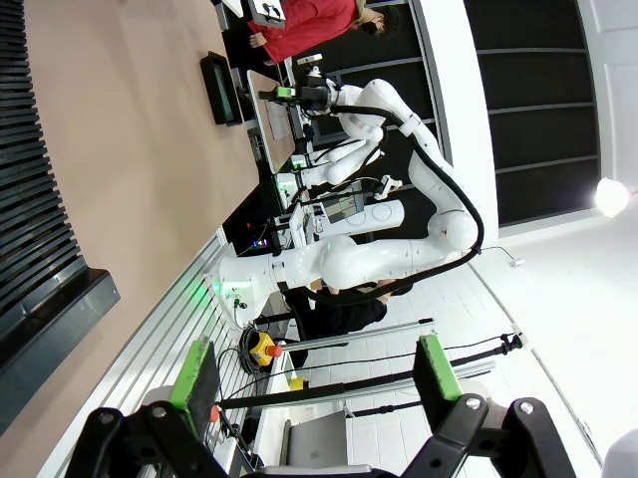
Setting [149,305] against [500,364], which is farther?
[500,364]

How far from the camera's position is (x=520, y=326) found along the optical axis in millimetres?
3279

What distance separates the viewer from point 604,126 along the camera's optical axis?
4.096 metres

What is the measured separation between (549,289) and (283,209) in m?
3.359

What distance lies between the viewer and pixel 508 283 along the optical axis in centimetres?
396.6

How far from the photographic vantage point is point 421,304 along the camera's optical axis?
4233mm

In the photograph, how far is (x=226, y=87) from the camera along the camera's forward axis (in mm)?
831

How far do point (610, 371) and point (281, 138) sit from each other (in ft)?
11.011

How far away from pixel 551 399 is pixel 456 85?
369.5 cm

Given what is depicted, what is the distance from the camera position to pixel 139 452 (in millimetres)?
88

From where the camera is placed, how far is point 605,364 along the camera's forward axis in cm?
236.2

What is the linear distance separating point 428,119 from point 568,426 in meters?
3.920

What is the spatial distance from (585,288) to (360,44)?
4061 millimetres

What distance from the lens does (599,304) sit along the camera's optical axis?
303.6cm

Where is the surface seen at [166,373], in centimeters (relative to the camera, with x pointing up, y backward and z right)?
(-25.7, -64.1, -30.0)

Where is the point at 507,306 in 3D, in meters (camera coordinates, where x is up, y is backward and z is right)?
(-0.695, -3.631, 2.128)

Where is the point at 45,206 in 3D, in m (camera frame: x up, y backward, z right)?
(0.031, -0.239, -0.227)

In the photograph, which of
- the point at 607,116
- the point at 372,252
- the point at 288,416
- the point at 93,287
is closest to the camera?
the point at 93,287

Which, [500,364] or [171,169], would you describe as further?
[500,364]

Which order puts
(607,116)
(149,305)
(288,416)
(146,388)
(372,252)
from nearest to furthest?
1. (149,305)
2. (146,388)
3. (372,252)
4. (288,416)
5. (607,116)

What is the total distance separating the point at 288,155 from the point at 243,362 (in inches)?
72.67

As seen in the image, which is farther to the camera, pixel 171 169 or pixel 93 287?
pixel 171 169

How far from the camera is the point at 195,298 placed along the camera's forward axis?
83.3 centimetres
